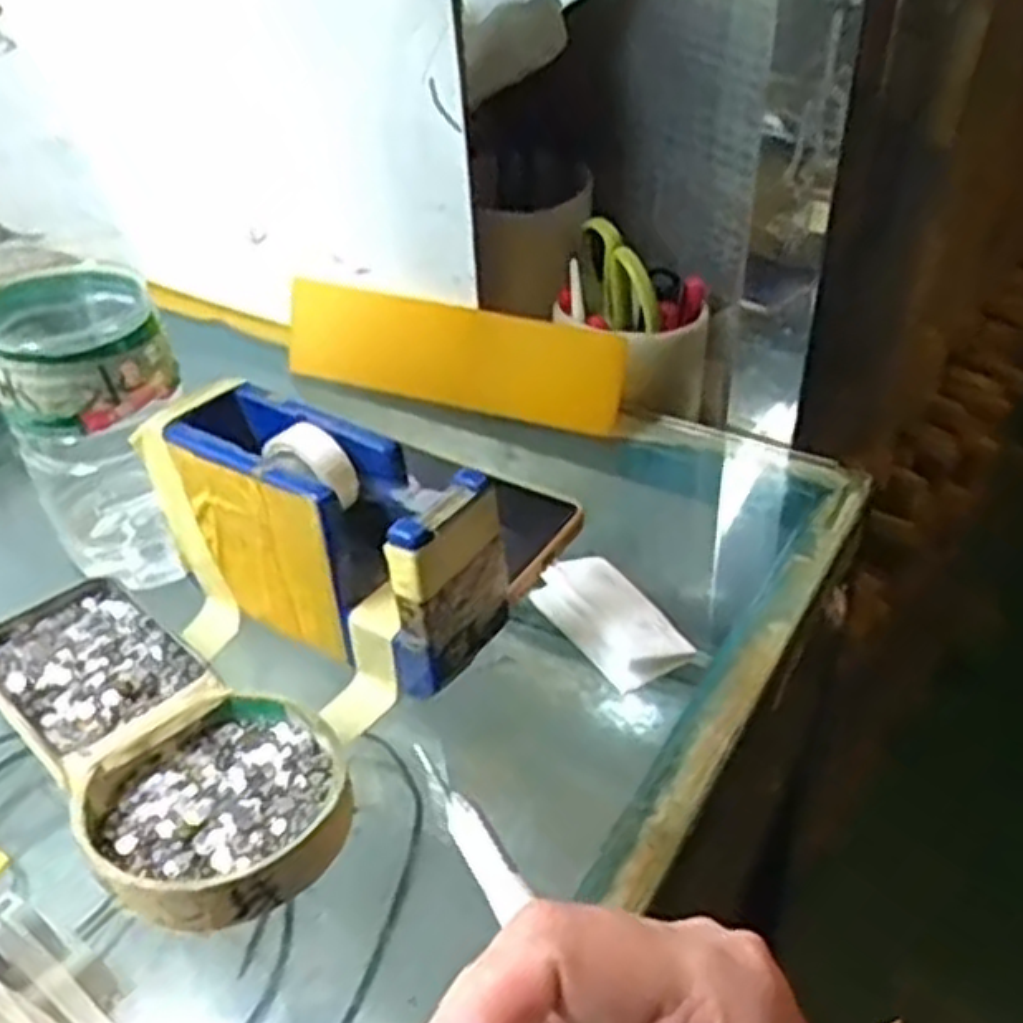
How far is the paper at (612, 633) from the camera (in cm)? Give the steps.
Opposite edges: (552, 564), (663, 676)
Actual size ~ 6.3 cm
Apparent size = sqrt((663 - 552)**2 + (676 - 564)**2) = 158 px
Focal length ~ 1040 px
Depth = focal length * actual size / apparent size = 1040 * 6.3 / 158 = 41.5 cm
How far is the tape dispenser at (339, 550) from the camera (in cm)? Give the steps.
Opposite edges: (146, 467), (509, 610)
Actual size ~ 14.4 cm
Apparent size = sqrt((509 - 146)**2 + (610 - 467)**2) = 390 px
Depth = focal length * actual size / apparent size = 1040 * 14.4 / 390 = 38.4 cm
